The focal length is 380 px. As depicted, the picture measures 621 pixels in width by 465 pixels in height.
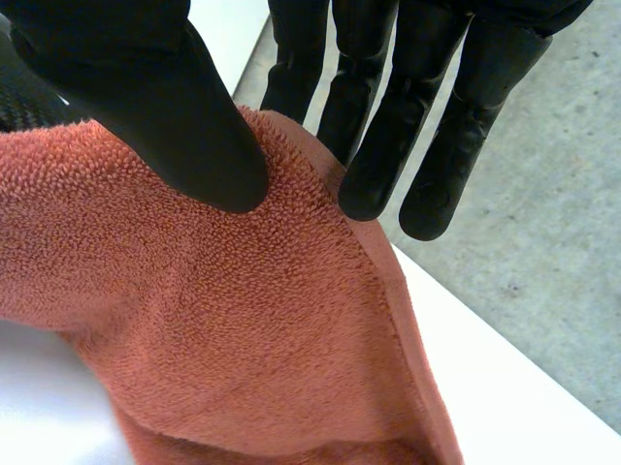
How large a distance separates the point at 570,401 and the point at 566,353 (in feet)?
0.229

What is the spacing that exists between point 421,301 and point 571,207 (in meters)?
0.269

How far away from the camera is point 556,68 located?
58.5 centimetres

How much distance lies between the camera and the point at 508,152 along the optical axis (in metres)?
0.627

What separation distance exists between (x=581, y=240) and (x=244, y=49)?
79.8 cm

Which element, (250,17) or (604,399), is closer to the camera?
(604,399)

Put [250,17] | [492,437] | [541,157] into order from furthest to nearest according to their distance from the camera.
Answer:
[250,17] > [541,157] > [492,437]

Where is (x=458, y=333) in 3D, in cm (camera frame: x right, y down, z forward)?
(23.2, 16.0, 58.3)

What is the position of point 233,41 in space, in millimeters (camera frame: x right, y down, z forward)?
(-170, -436, 879)

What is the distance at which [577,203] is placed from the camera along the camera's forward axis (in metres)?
0.575

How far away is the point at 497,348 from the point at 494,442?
191mm

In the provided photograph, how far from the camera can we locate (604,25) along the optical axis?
1.804 feet

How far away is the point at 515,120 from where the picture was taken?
0.620 meters

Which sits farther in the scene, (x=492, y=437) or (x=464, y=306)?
(x=464, y=306)

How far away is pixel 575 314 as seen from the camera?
0.580 m

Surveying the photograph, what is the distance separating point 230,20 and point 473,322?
0.788 m

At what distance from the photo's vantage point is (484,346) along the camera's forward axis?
58.5cm

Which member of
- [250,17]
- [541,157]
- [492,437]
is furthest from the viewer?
[250,17]

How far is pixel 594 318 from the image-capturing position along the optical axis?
56.7 centimetres

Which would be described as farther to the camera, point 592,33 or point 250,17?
point 250,17

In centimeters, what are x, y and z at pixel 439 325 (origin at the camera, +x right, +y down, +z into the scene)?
(19.9, 14.5, 57.7)

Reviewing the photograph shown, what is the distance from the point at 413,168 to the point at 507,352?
13.87 inches

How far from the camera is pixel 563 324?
1.937 feet
